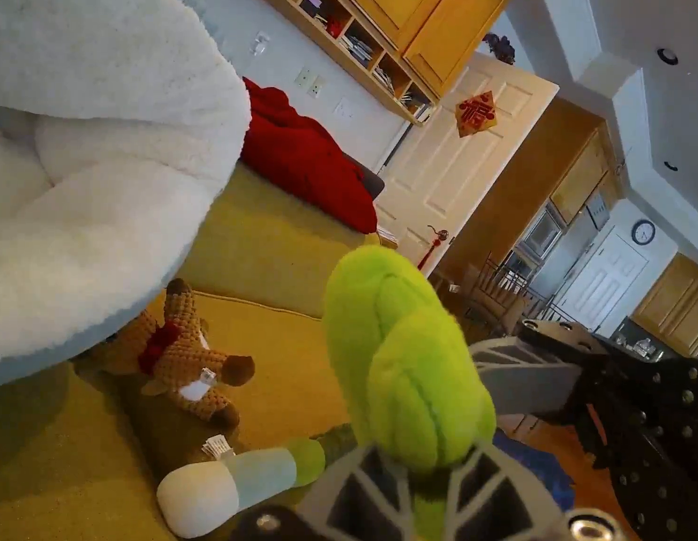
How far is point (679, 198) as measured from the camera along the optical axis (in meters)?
4.200

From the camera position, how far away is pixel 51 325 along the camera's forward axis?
28.6 cm

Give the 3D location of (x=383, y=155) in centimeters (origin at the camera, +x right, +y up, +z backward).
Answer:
(21.2, 77.3, -308.3)

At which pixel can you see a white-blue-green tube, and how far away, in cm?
(233, 487), 36.7 cm

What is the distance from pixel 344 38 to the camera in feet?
7.027

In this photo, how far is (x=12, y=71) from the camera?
0.312 meters

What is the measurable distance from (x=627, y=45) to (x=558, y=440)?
309.4 cm

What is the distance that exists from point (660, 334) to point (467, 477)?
5.637 metres

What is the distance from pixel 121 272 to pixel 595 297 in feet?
17.658

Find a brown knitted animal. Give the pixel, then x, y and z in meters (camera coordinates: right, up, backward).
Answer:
[186,355], at (-0.152, -0.077, -0.433)

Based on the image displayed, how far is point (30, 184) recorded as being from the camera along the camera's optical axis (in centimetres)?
42.9

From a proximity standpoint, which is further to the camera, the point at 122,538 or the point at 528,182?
the point at 528,182

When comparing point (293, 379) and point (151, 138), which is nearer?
point (151, 138)

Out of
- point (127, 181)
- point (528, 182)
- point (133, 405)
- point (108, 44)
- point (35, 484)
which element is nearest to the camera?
point (35, 484)

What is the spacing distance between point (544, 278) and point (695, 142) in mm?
1885

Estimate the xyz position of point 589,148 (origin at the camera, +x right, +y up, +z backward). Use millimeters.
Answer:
(1972, 1053, -3578)

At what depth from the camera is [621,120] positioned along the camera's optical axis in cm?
325.8

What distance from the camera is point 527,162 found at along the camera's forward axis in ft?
12.238

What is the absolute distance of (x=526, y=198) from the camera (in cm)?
369.4
